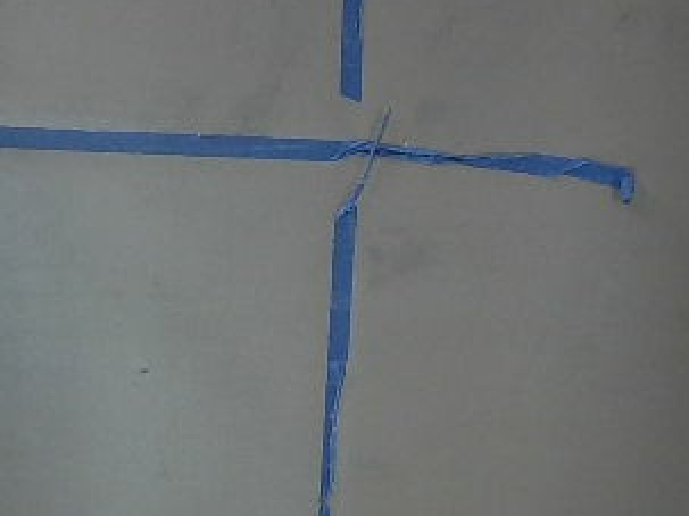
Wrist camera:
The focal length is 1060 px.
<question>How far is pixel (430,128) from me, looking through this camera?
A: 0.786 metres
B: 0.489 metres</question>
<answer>B: 0.489 metres</answer>
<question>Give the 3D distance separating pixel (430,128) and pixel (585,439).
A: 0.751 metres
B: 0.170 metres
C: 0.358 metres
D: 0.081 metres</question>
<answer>B: 0.170 metres</answer>
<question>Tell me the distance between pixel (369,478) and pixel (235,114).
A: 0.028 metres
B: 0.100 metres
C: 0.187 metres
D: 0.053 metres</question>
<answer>C: 0.187 metres</answer>
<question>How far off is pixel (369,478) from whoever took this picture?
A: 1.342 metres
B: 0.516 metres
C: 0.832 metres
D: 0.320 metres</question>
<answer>B: 0.516 metres</answer>
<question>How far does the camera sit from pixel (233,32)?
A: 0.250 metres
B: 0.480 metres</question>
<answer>B: 0.480 metres</answer>
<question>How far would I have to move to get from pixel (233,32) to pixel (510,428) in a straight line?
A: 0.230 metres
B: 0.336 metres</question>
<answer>A: 0.230 metres</answer>
